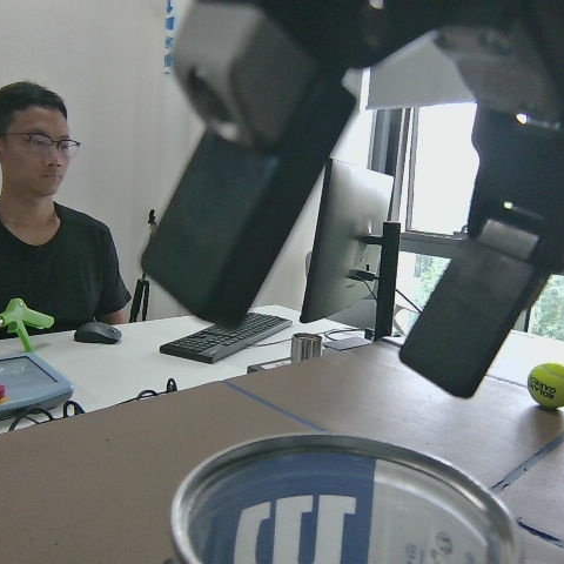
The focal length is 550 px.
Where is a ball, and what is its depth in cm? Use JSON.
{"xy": [552, 382], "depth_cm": 78.0}
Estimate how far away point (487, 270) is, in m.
0.18
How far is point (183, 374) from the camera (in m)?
1.10
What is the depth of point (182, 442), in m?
0.60
